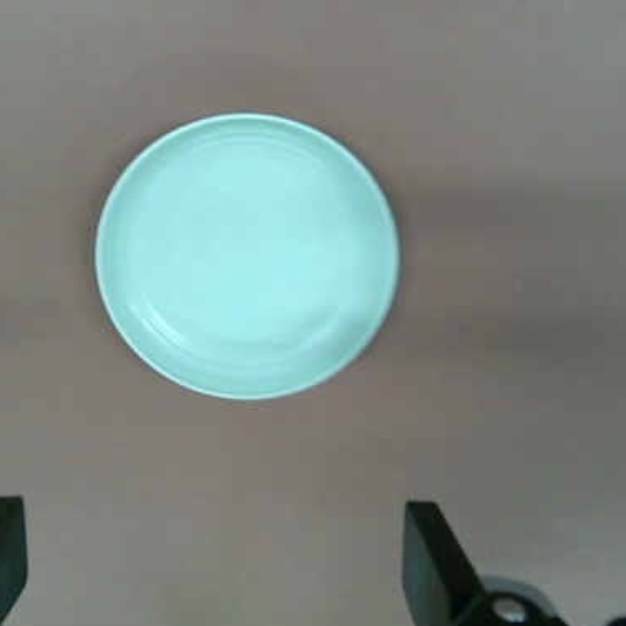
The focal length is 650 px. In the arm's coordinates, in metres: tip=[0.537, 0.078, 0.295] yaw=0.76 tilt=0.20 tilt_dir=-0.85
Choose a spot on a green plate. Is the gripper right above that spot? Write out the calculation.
Green plate: pixel (246, 256)
Where the gripper would land: (246, 237)
Offset right in the image: about 0.000 m
Offset up in the image: about -0.014 m
Image right, in the arm's axes = (cos(yaw), sin(yaw)) = (cos(0.76), sin(0.76)) = (0.725, 0.689)
Image up, in the arm's axes = (-sin(yaw), cos(yaw)) = (-0.689, 0.725)
Move = offset right * image right + offset up * image up = 0.000 * (0.725, 0.689) + (-0.014) * (-0.689, 0.725) = (0.010, -0.010) m
Target = tip + move = (0.537, 0.078) + (0.010, -0.010) = (0.547, 0.068) m
Length of the move = sqrt(0.010^2 + (-0.010)^2) = 0.014 m
Lined up (within 0.02 m)? 0.014 < 0.02, so yes
